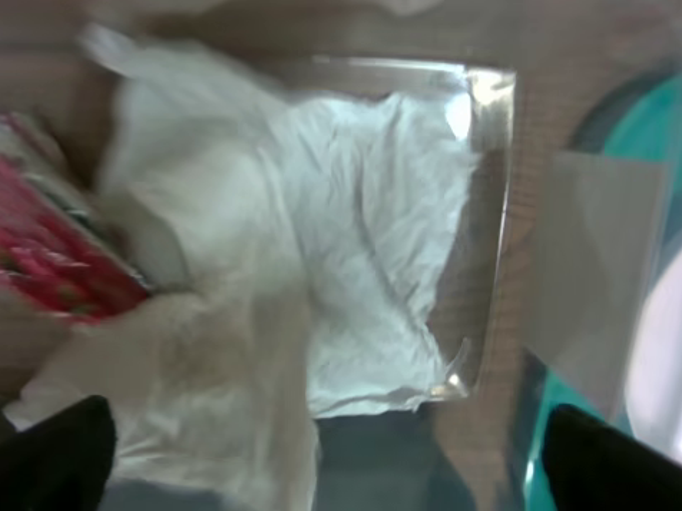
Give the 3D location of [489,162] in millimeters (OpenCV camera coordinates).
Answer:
(65, -41, 205)

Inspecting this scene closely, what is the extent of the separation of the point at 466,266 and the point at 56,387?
174 millimetres

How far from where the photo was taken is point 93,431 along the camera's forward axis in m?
0.086

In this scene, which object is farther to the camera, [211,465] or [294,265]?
[294,265]

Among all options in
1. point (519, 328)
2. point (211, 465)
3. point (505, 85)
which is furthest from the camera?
point (519, 328)

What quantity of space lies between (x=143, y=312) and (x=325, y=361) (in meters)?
0.081

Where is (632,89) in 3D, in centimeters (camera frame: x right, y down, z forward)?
(12.4, -7.1, 20.0)

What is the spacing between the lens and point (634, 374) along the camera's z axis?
23.2 centimetres

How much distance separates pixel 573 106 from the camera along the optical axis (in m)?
0.202

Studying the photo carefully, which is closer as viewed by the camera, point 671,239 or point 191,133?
point 191,133

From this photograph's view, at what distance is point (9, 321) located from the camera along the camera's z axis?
21.4cm

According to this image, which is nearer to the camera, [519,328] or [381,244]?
[381,244]

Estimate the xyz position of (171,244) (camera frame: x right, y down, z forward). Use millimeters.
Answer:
(-68, -5, 185)

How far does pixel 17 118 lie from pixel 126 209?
0.062 meters

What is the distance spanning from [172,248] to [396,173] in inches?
3.74

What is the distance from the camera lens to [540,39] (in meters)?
0.194

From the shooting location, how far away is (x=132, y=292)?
0.602 feet

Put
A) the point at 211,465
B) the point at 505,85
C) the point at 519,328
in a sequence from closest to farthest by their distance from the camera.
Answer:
the point at 211,465
the point at 505,85
the point at 519,328

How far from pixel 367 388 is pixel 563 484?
138mm

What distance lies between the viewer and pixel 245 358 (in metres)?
0.192

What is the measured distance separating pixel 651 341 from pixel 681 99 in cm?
11.3

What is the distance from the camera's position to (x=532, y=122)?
20.3cm

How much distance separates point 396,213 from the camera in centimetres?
19.4
